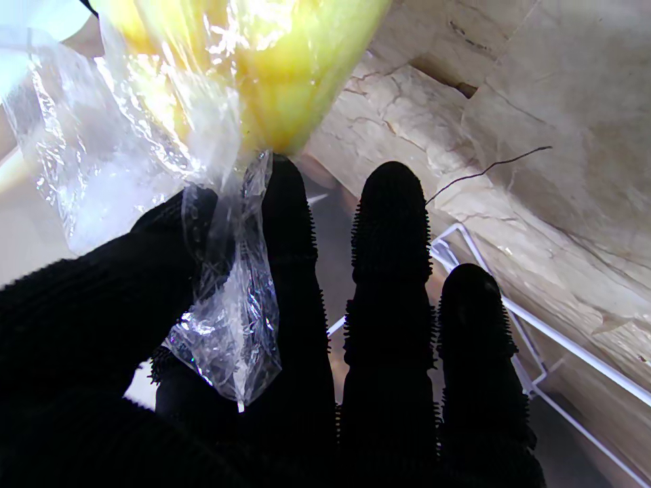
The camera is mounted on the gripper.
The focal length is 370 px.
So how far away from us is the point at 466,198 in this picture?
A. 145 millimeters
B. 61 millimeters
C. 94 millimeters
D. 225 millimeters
D
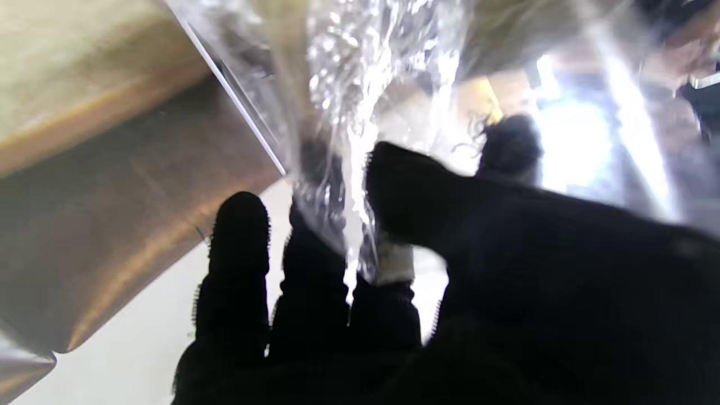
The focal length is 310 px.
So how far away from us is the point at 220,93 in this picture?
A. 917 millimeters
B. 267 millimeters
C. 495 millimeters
C
